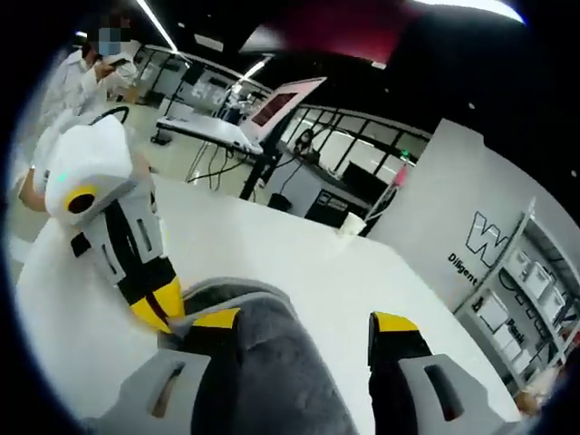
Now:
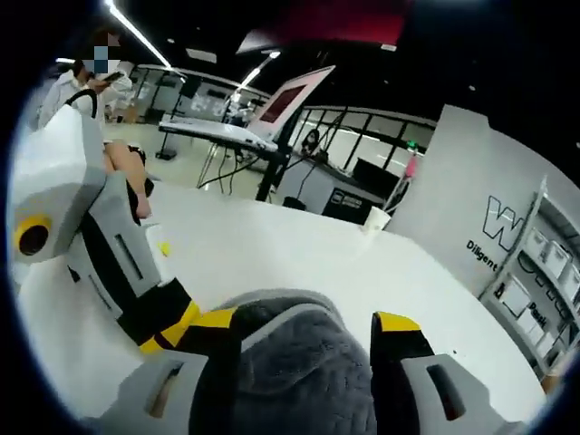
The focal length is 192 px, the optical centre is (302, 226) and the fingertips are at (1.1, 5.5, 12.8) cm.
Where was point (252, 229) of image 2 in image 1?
[231, 226]
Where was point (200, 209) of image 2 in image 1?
[190, 204]
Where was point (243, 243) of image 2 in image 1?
[222, 238]
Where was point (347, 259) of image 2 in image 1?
[316, 261]
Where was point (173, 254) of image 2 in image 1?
[169, 240]
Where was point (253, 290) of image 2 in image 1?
[220, 276]
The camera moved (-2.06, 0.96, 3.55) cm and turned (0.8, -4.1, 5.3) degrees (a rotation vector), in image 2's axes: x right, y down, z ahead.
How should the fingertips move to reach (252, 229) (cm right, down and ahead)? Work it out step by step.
Match in image 1: (231, 226)
Lens distortion: small
With the camera's turn undone = (231, 226) rotated by (-0.8, 4.1, -5.3) degrees = (247, 234)
Shift in x = 247 − 252 = -5 px, too small to triangulate
Depth ≈ 31.5 cm
Right of the camera ≈ -8.4 cm
Down from the camera ≈ 0.6 cm
From the fingertips = (right, down, depth) − fingertips = (-8.4, 0.6, 31.5) − (1.1, 5.5, 12.8) = (-9.5, -4.9, 18.7) cm
Is that point where the fingertips would close? no
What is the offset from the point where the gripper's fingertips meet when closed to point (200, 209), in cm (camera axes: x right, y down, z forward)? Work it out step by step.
Match in image 1: (190, 204)
Lens distortion: too large to triangulate
Depth ≈ 29.5 cm
Right of the camera ≈ -17.4 cm
Down from the camera ≈ -2.8 cm
From the fingertips = (right, down, depth) − fingertips = (-17.4, -2.8, 29.5) − (1.1, 5.5, 12.8) = (-18.5, -8.3, 16.7) cm
Is that point where the fingertips would close? no
